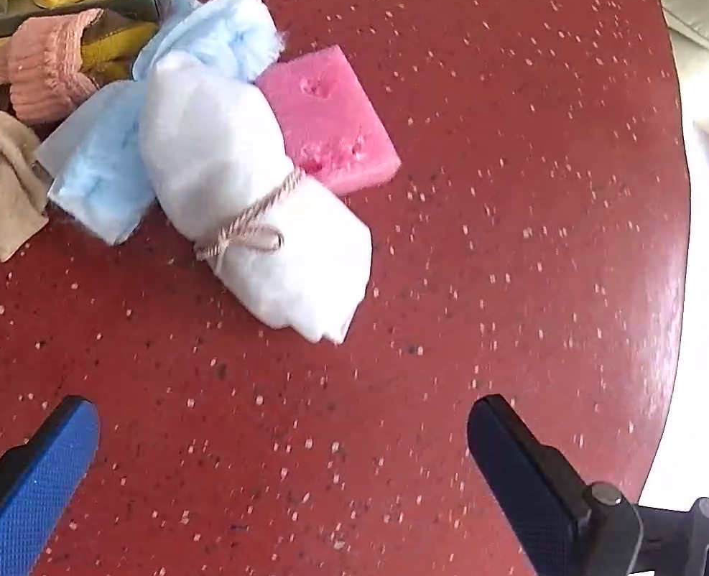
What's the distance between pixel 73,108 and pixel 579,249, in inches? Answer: That's roughly 10.8 in.
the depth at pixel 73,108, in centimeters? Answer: The depth is 16.3 cm.
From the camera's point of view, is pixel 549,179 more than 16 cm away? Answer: yes
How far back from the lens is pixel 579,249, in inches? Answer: Somewhere near 9.1 in.
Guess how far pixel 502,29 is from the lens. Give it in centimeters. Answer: Somewhere near 24.5 cm.
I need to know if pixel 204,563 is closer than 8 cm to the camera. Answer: no
